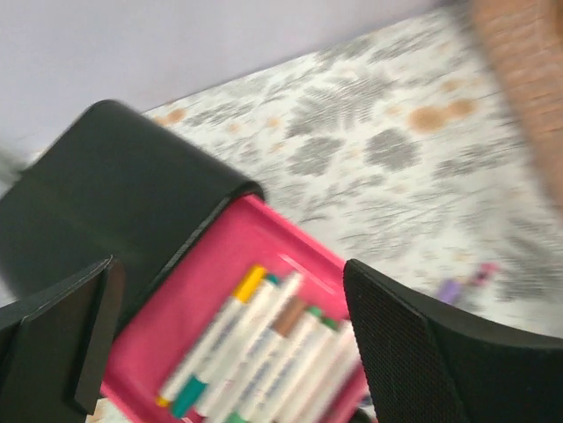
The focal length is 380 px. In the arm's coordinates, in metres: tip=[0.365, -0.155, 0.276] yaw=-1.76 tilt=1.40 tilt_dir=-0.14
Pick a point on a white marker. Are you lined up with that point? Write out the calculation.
White marker: pixel (215, 332)
Going straight down, the gripper lands at: (287, 337)
Offset right in the picture ≈ -0.054 m
Offset up in the picture ≈ 0.005 m
Picture right, in the arm's axes = (cos(yaw), sin(yaw)) = (cos(-1.76), sin(-1.76)) = (-0.188, -0.982)
Picture up, in the arm's axes = (-sin(yaw), cos(yaw)) = (0.982, -0.188)
Move = offset right · picture right + offset up · picture up = -0.054 · (-0.188, -0.982) + 0.005 · (0.982, -0.188) = (0.015, 0.052) m
Target = tip + move = (0.365, -0.155) + (0.015, 0.052) = (0.380, -0.103) m
Length of the move = √(0.015² + 0.052²) = 0.054 m
Lined up (within 0.02 m)? 0.054 ≥ 0.02, so no
